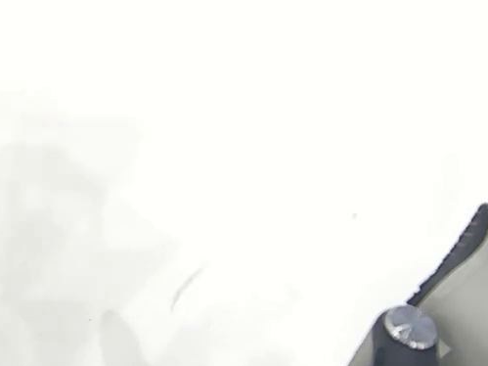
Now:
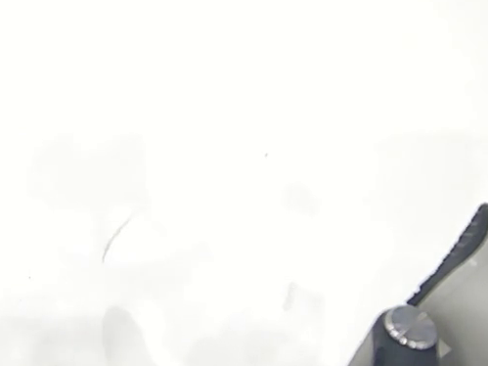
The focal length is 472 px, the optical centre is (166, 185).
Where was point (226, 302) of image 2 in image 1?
out of view
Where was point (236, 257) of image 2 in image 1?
[319, 323]
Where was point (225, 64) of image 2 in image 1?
[311, 110]
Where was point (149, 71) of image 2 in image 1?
[226, 109]
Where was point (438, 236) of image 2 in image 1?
out of view
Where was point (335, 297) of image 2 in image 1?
out of view
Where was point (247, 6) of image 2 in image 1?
[336, 49]
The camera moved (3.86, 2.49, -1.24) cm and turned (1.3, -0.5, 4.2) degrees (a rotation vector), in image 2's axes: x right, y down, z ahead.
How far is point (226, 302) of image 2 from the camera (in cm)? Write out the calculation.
Match in image 1: out of view, so can't triangulate
Estimated depth ~ 19.5 cm
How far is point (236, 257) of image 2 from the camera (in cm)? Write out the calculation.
Match in image 1: (319, 323)
Lens distortion: small
With the camera's turn undone = (319, 323) rotated by (-1.3, 0.5, -4.2) degrees = (335, 323)
Parallax in x = 335 - 236 = 99 px
Pixels from centre = 335 - 166 = 169 px
Depth = (focal length * move right - pixels from centre * move ahead) / parallax = (472 * 3.86 - 169 * (-1.24)) / 99 = (1821.92 - (-209.56)) / 99 = 2031.48 / 99 = 20.5 cm
